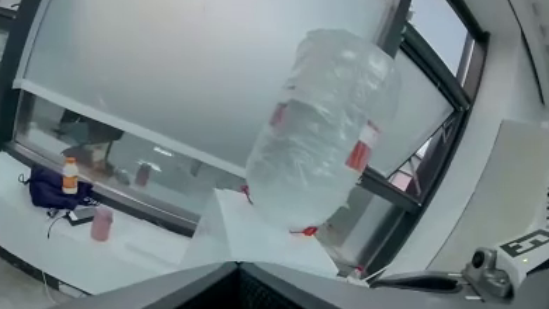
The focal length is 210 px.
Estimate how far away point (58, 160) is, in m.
0.952
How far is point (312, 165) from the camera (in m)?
0.403
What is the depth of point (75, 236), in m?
0.684
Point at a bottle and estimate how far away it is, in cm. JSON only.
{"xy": [323, 128], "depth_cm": 38.8}
